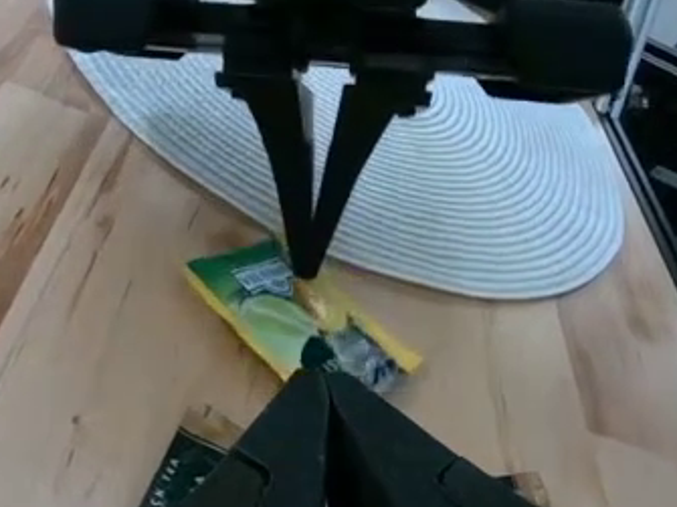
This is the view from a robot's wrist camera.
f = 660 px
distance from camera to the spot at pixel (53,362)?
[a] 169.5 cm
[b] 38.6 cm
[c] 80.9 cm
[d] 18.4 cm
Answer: d
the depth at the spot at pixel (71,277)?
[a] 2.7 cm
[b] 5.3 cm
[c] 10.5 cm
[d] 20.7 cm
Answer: d
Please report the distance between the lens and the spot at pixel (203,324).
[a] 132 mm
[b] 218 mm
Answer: b
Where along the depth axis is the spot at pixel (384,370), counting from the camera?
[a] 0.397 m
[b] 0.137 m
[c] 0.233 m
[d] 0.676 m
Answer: c
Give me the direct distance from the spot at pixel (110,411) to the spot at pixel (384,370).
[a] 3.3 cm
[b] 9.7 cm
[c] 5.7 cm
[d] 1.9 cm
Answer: b
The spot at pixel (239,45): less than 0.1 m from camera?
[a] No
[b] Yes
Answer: a
